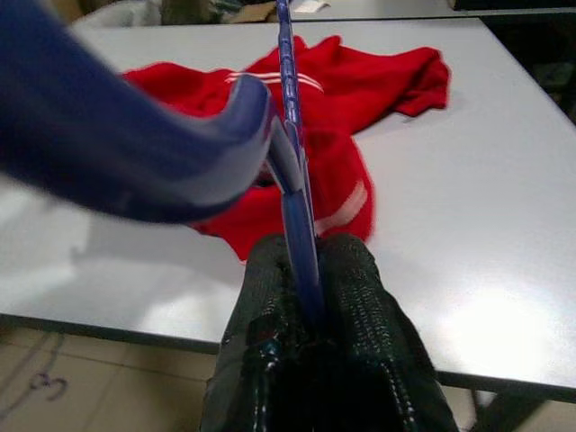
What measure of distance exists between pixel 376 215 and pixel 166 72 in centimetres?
26.7

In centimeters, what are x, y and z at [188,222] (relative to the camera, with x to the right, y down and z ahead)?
(-1.5, 0.2, 5.5)

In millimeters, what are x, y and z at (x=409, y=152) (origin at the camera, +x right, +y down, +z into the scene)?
(115, -57, 349)

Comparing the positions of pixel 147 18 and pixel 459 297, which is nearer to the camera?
pixel 459 297

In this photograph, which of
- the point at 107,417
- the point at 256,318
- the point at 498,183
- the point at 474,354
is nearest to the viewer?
the point at 256,318

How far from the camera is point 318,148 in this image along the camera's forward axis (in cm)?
23.3

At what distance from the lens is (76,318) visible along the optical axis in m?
0.24

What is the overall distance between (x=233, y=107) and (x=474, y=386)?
0.700ft

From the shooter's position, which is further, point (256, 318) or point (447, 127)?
point (447, 127)

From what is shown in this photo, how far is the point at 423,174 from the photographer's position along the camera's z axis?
324 millimetres

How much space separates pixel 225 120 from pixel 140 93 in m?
0.01

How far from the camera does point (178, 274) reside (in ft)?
0.84

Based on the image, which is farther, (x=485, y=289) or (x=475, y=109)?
(x=475, y=109)

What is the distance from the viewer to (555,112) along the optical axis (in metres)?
0.39

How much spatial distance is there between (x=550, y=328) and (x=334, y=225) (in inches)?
5.43

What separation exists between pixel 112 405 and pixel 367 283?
3.285ft

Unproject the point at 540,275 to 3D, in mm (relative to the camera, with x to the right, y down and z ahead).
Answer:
(164, 41, 238)

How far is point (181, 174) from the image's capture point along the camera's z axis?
0.167ft

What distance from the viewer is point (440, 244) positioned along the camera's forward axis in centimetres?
26.3

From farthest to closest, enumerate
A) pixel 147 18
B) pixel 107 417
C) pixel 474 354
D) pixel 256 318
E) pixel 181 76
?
1. pixel 147 18
2. pixel 107 417
3. pixel 181 76
4. pixel 474 354
5. pixel 256 318

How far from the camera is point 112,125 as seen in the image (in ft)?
0.15

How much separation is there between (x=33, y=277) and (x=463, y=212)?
1.066 ft

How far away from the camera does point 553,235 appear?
263mm
